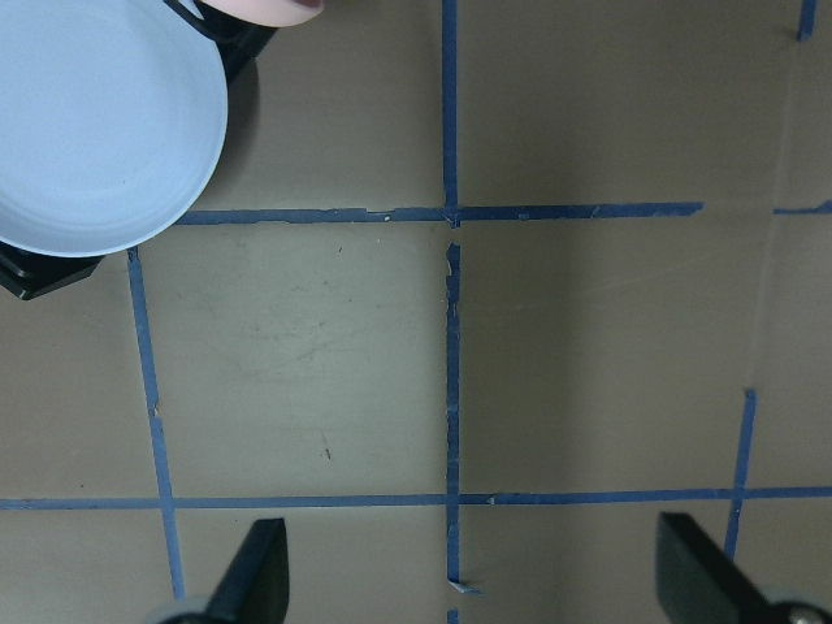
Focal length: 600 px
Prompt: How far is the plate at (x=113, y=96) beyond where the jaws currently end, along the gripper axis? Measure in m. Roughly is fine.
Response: Around 0.27 metres.

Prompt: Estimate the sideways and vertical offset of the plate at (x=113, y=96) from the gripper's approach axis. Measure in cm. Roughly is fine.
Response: Left: 22 centimetres / up: 18 centimetres.

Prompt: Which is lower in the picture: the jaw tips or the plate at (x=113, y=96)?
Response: The jaw tips.

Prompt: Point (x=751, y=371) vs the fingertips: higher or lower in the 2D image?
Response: Higher.

